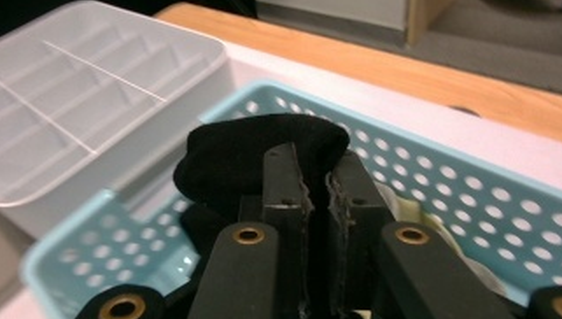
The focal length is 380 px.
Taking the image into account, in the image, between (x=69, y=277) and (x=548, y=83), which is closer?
(x=69, y=277)

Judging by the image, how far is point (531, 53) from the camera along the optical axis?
136.4cm

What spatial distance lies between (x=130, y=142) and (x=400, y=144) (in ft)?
0.665

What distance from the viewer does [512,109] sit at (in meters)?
0.378

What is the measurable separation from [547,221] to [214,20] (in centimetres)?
56.0

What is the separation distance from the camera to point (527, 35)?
1.436m

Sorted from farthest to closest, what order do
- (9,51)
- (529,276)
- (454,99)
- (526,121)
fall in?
1. (9,51)
2. (454,99)
3. (526,121)
4. (529,276)

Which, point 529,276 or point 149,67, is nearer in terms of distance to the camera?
point 529,276

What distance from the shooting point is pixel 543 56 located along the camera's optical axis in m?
1.338

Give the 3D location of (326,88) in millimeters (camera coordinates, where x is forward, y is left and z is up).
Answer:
(420, -50, 78)

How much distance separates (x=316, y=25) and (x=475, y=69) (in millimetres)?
703

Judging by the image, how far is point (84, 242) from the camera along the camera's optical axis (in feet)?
0.779

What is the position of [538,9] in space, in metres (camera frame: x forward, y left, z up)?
(1.546, -1.054, 0.614)

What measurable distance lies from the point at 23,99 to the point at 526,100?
1.710 feet

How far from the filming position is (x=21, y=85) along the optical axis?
43.6 centimetres

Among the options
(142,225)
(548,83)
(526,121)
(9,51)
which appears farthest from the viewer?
(548,83)

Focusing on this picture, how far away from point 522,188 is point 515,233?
0.115ft

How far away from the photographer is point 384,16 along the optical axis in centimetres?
150.2

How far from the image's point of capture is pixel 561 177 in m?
0.293

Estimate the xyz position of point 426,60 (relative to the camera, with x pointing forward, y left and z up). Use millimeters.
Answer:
(1431, -548, 374)

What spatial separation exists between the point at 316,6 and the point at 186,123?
1.490 m

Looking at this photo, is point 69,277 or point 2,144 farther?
point 2,144

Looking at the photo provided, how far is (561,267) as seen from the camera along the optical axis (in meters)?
0.213
